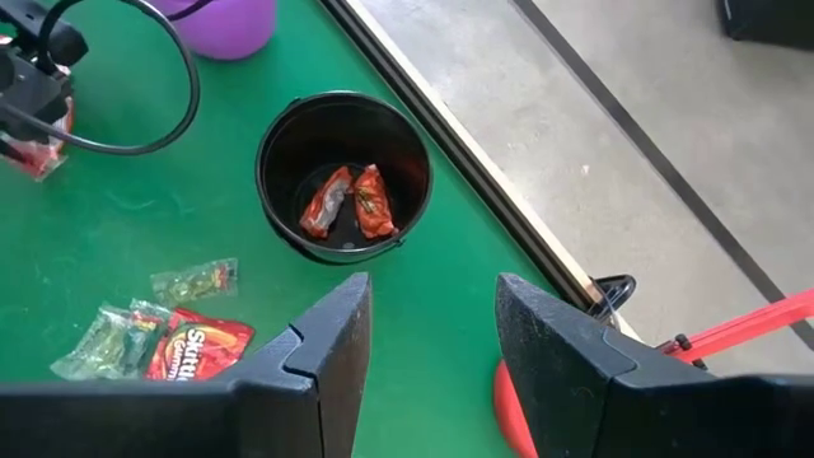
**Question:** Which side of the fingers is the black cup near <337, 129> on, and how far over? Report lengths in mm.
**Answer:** Estimate: 78 mm to the left.

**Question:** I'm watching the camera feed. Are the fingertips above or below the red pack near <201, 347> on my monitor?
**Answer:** The fingertips appear above the red pack near <201, 347> in the frame.

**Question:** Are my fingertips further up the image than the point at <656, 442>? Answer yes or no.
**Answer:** Yes.

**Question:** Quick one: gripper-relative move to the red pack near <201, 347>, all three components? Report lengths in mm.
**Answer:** 202 mm to the left, 187 mm down and 224 mm forward in the hand's frame.

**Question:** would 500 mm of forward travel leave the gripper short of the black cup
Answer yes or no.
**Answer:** No

